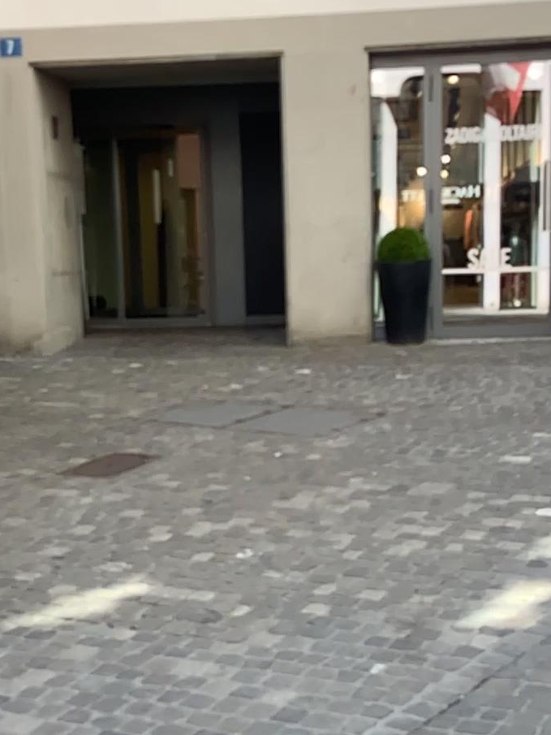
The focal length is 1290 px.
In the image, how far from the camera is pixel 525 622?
402cm

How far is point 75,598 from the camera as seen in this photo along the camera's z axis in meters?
4.48

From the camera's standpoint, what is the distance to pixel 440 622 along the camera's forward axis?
407cm

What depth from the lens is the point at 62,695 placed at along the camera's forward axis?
363cm

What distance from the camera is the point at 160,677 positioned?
3.73 meters

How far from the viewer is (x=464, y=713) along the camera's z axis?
11.0ft
